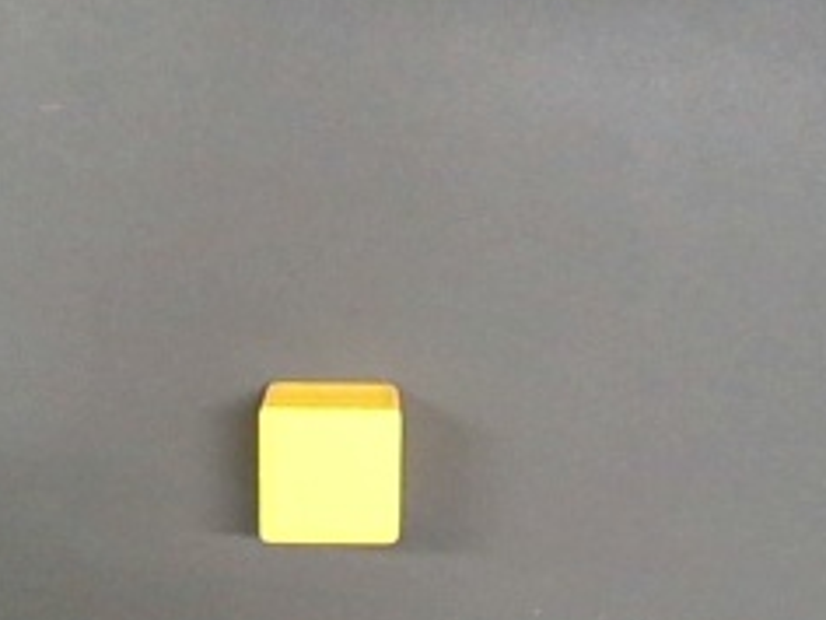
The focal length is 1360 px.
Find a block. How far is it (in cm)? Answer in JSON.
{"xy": [327, 429], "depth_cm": 47.8}
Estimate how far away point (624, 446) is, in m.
0.53
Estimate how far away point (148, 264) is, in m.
0.52
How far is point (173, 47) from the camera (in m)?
0.50
